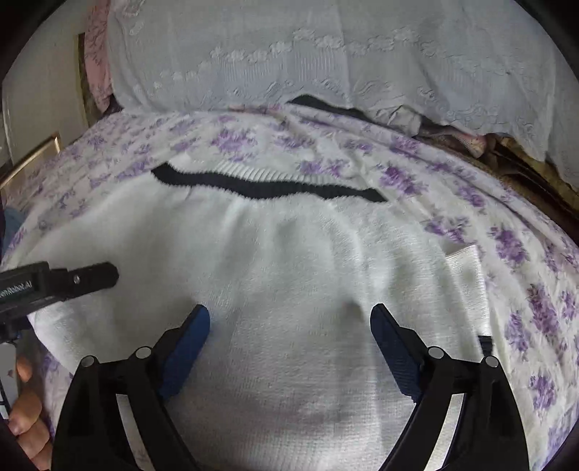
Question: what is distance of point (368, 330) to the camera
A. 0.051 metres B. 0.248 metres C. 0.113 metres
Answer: C.

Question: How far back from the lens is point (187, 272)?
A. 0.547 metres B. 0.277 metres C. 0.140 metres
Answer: C.

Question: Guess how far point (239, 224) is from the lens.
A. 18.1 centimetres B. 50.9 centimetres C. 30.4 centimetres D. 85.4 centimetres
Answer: A.

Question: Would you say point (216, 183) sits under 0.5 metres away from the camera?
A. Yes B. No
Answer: A.

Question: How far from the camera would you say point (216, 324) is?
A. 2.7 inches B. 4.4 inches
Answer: B.

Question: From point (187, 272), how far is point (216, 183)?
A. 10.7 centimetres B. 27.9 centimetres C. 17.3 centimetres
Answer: A.

